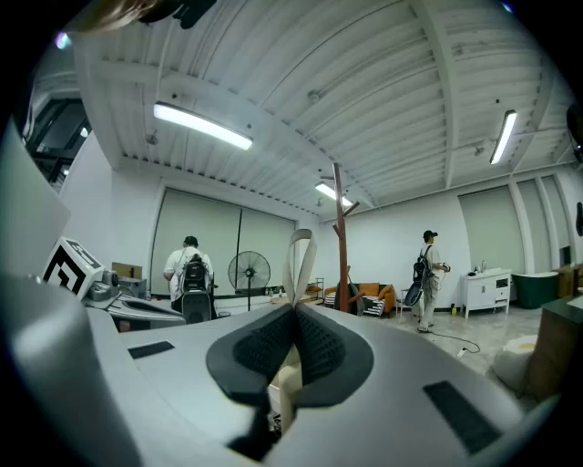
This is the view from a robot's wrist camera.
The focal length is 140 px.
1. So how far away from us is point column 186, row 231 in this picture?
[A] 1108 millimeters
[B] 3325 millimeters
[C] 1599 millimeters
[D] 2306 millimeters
[B] 3325 millimeters
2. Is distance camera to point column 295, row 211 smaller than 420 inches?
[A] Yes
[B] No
[A] Yes
